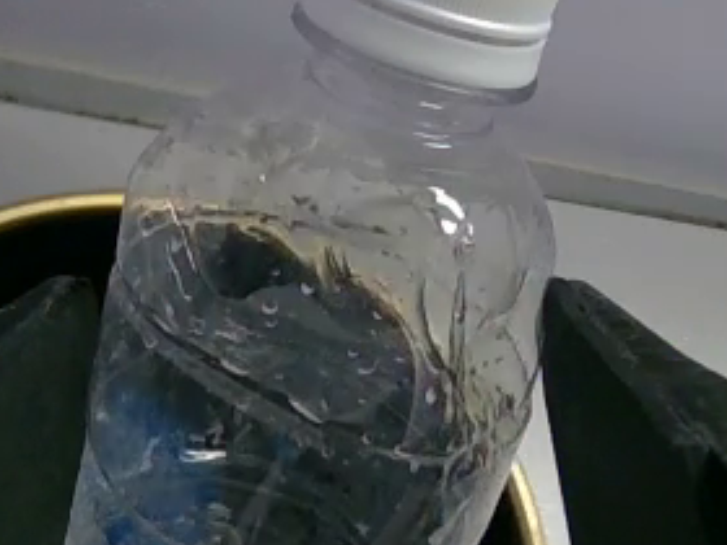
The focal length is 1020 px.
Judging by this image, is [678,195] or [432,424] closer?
[432,424]

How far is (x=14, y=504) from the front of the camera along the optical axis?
0.11 meters

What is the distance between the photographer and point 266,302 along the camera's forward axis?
139 mm

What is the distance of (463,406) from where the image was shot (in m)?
0.15

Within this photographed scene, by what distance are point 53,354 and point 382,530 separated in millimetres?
53

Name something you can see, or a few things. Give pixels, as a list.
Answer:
- clear bottle (312,330)

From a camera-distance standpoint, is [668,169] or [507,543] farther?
[668,169]

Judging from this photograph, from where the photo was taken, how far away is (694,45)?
2.034 ft

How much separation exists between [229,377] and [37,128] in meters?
0.50

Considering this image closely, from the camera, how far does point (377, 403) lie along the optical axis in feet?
0.46

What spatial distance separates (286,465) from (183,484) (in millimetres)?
15

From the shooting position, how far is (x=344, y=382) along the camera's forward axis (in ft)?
0.46

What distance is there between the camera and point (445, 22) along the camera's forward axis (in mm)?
126

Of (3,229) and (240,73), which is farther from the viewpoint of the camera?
(240,73)

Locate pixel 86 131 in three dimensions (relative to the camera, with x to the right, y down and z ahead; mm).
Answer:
(-167, -86, 607)

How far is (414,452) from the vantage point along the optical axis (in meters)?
0.14

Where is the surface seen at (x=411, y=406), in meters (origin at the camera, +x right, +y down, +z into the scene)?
(0.007, 0.018, 0.142)

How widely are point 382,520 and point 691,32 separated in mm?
535
